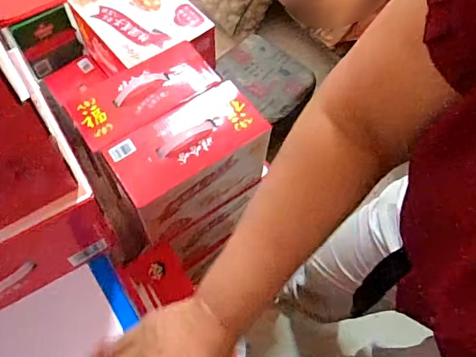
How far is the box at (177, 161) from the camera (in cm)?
85.3
